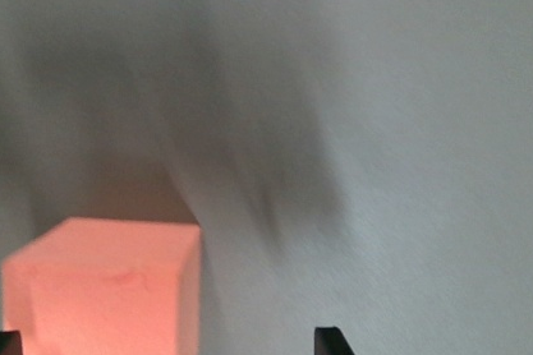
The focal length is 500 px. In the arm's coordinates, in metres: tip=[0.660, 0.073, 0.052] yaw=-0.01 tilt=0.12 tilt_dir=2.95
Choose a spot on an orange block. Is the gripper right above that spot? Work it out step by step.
Orange block: at (101, 294)
Spot straight below the gripper: (169, 335)
Gap right in the picture ≈ -0.021 m
Gap up in the picture ≈ 0.015 m
Picture right, in the arm's axes = (cos(yaw), sin(yaw)) = (cos(-0.01), sin(-0.01)) = (1.000, -0.010)
Picture up, in the arm's axes = (-sin(yaw), cos(yaw)) = (0.010, 1.000)
Move = gap right × picture right + gap up × picture up = -0.021 × (1.000, -0.010) + 0.015 × (0.010, 1.000) = (-0.021, 0.015) m
Target = tip + move = (0.660, 0.073) + (-0.021, 0.015) = (0.639, 0.088) m
Length of the move = √((-0.021)² + 0.015²) = 0.026 m
Lined up (within 0.02 m)? 0.026 ≥ 0.02, so no
